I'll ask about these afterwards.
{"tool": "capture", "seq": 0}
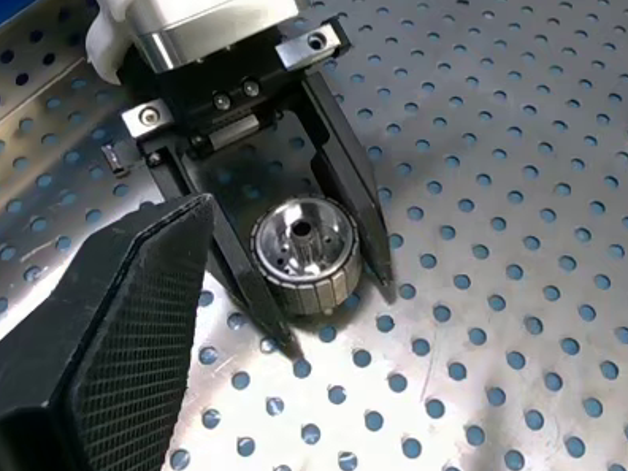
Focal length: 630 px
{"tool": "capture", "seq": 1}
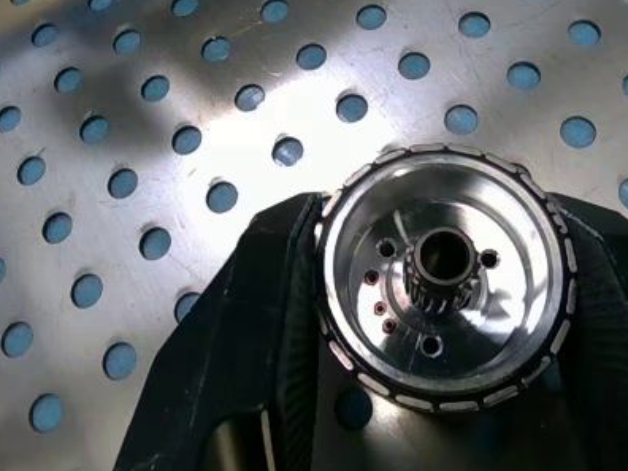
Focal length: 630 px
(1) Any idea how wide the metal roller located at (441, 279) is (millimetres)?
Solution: 33
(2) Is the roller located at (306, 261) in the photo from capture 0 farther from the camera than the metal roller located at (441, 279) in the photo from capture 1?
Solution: Yes
